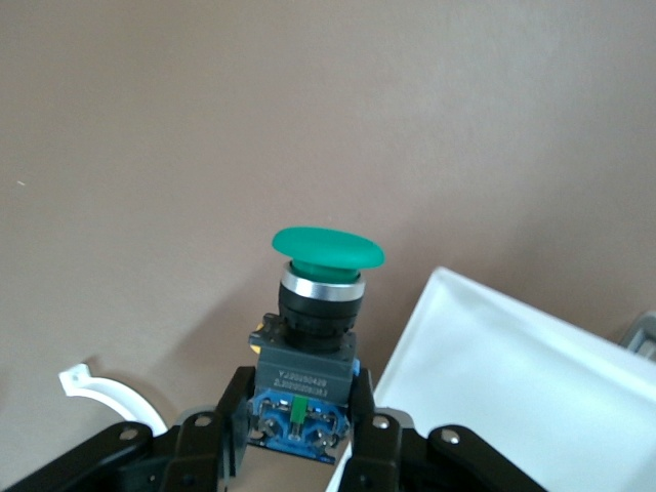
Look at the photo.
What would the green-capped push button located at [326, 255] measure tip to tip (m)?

0.037 metres

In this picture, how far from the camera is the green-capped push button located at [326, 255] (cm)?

13.3 centimetres

